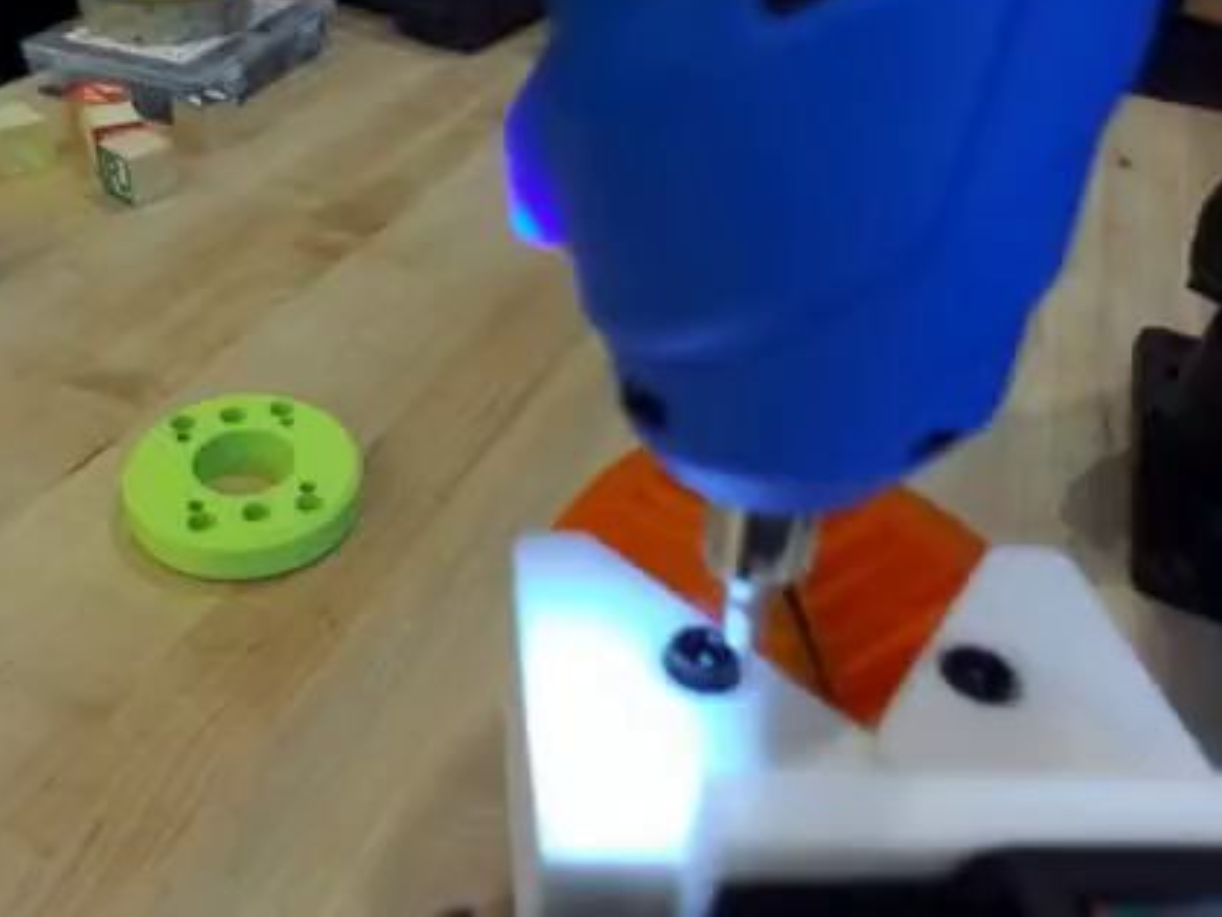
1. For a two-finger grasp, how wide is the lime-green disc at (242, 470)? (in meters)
That'd be about 0.085m.
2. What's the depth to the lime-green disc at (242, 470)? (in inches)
Close to 16.4in.
